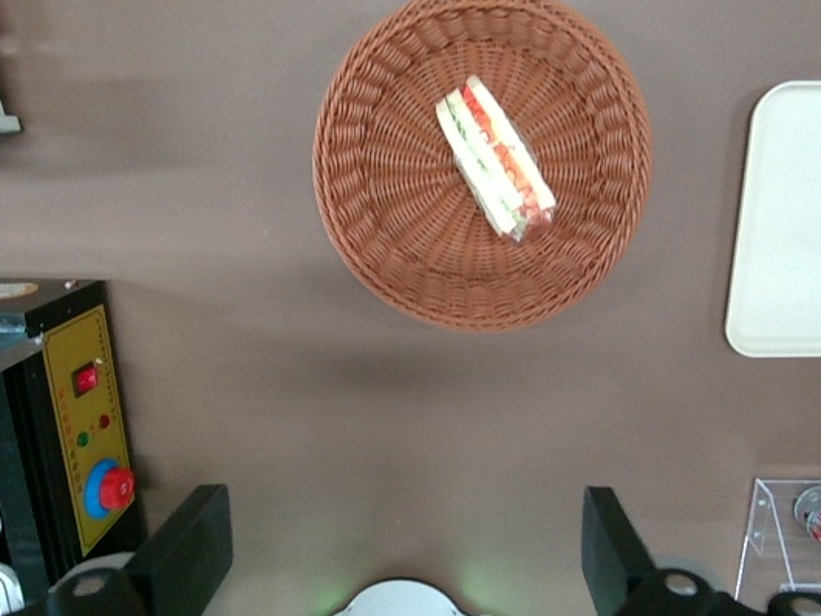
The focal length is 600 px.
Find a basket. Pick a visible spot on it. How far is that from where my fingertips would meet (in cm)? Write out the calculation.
Where the fingertips would meet: pixel (411, 495), depth ≈ 16.3 cm
Basket: pixel (374, 234), depth ≈ 57.6 cm
Ahead = object depth − fingertip depth = 57.6 − 16.3 = 41.3 cm
Right of the fingertips ≈ -6.5 cm
Down from the fingertips ≈ -11.9 cm
Straight-line distance = √(ahead² + right² + down²) = √(41.3² + (-6.5)² + (-11.9)²) = 43.5 cm
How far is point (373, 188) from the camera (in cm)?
57.3
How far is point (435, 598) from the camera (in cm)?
68.5
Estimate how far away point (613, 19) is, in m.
0.54
